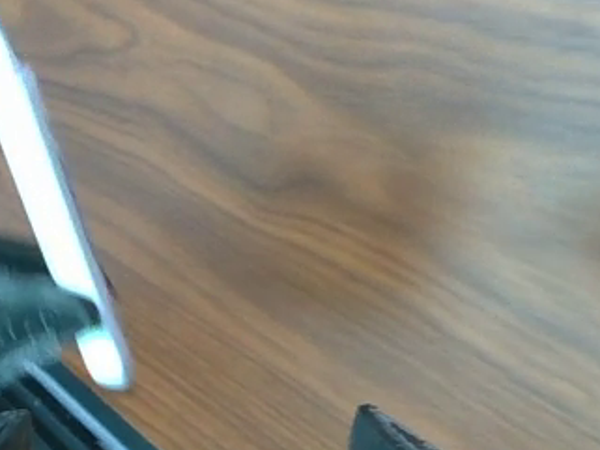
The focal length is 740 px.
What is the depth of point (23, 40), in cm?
37.4
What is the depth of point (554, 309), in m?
0.218
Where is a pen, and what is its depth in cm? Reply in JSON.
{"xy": [8, 90], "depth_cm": 16.1}
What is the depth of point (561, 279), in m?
0.215
